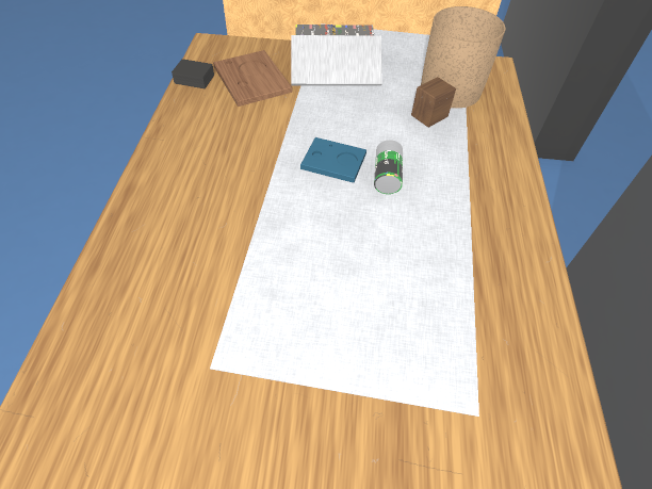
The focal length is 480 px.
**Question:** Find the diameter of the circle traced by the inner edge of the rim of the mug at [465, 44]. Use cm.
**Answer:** 8.9 centimeters

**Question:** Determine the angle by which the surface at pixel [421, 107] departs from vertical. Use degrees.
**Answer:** 0°

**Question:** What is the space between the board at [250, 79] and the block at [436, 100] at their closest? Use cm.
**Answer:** 17.5 centimeters

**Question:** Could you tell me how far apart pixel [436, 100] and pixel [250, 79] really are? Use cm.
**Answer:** 27.0 centimeters

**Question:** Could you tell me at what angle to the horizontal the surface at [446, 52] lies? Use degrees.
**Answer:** 90°

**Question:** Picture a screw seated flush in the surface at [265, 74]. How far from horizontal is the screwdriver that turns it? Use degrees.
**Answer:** 83°

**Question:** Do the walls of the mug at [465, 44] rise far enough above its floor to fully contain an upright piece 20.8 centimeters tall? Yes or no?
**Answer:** No

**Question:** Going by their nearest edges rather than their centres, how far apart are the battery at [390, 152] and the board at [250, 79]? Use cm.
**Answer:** 17.8 centimeters

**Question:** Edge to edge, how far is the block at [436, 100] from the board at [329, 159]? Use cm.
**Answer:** 10.3 centimeters

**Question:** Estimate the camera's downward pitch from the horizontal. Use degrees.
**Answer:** 53°

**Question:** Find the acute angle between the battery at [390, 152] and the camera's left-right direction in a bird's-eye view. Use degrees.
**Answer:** 84°

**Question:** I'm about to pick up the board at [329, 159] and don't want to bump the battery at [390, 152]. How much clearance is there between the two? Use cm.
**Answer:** 1.4 centimeters

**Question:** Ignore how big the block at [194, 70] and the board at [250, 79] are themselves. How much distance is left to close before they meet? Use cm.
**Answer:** 0.6 centimeters

